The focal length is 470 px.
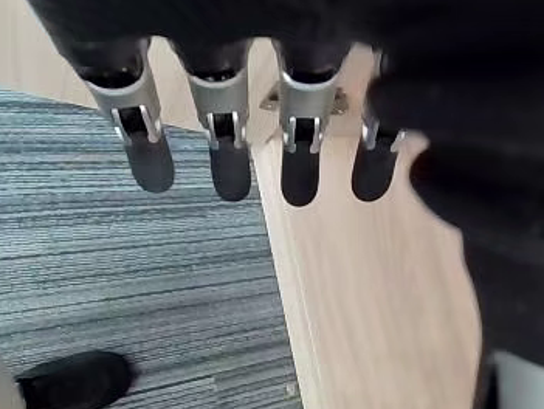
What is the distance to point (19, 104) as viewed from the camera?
61.3 centimetres

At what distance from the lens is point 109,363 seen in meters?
0.534

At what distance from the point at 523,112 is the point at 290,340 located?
62.8cm

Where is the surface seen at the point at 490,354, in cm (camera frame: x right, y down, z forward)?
(2.9, 1.9, 5.8)

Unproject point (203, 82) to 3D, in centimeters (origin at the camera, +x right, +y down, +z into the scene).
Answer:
(-1.8, -3.2, 13.3)

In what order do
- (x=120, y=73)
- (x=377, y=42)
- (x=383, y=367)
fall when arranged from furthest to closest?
(x=383, y=367) > (x=120, y=73) > (x=377, y=42)

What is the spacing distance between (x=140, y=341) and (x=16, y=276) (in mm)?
157

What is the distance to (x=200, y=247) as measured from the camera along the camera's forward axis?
0.640 metres

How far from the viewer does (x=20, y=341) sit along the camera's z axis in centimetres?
51.9

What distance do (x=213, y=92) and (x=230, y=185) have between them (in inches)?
1.70

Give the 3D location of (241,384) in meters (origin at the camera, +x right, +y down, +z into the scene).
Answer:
(-0.041, 0.238, 0.595)

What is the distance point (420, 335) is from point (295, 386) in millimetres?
193

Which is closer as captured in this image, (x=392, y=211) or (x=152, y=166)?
(x=152, y=166)

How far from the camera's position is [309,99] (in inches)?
5.72

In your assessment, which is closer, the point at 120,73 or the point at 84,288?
the point at 120,73

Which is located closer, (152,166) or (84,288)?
(152,166)

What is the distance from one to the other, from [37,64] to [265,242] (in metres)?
0.343

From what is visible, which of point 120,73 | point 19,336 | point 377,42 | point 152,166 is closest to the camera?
point 377,42

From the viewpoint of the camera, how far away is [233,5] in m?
0.069

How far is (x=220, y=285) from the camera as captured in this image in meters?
0.632

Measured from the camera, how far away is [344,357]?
593 mm

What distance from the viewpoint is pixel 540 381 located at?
0.052 m

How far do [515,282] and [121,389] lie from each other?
22.22 inches
